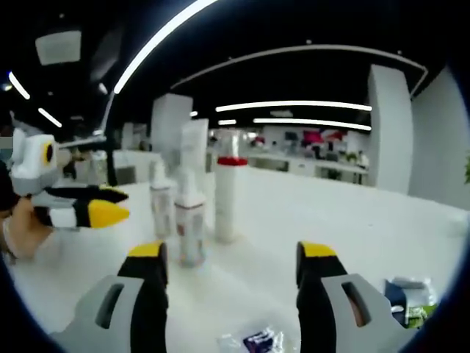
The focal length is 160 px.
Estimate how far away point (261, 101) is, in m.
4.22
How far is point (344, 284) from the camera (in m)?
0.05
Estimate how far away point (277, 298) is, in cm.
12.9
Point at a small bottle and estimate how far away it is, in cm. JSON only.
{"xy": [189, 200], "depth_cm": 15.3}
